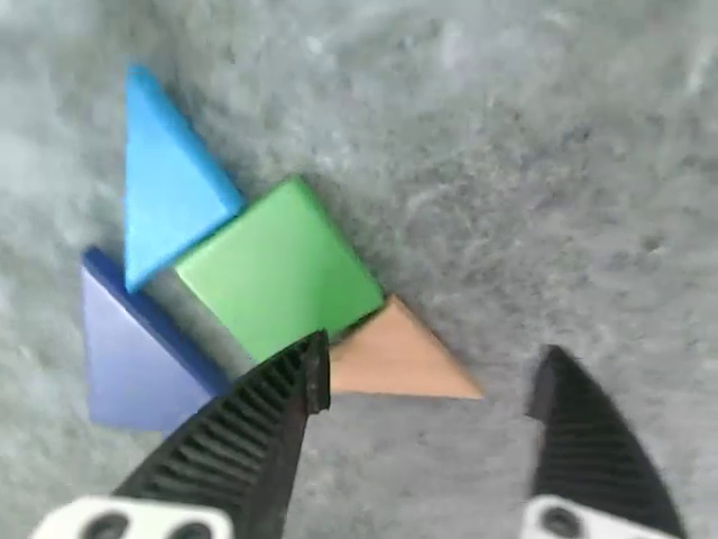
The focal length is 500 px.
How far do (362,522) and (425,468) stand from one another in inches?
1.11

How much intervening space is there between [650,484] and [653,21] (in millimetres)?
90

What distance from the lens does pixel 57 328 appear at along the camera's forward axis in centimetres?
13.3

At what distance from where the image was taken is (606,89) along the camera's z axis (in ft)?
0.360

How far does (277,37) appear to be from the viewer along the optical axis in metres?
0.107

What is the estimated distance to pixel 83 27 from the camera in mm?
106

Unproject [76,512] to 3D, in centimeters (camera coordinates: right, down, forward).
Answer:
(-4.1, 3.4, 7.0)

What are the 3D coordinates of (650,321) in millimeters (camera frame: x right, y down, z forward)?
(72, 13, 131)

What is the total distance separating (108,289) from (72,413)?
0.158 ft

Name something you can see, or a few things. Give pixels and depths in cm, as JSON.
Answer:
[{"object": "green square", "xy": [282, 270], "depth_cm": 11.8}, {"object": "dark blue triangle", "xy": [130, 359], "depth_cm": 12.7}, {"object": "light blue triangle", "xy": [163, 179], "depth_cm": 10.9}, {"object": "tan triangle", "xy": [393, 362], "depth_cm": 12.7}]

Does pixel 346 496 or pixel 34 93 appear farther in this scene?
pixel 346 496

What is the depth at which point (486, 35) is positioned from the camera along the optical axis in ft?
0.347

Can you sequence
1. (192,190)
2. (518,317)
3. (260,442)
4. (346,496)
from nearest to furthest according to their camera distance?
(260,442) → (192,190) → (518,317) → (346,496)

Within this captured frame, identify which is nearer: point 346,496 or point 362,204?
point 362,204

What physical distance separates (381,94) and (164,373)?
0.284 feet

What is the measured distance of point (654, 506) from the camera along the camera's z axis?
77 mm

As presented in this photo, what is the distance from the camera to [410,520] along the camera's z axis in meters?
0.157

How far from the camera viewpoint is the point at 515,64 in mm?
108
